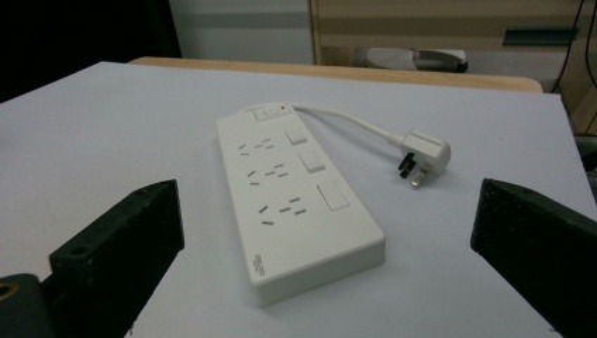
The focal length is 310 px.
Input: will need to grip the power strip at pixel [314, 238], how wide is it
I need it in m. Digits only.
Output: 0.083
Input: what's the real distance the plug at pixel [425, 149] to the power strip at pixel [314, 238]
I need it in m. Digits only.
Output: 0.116
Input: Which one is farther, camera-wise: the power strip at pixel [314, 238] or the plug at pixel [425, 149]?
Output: plug
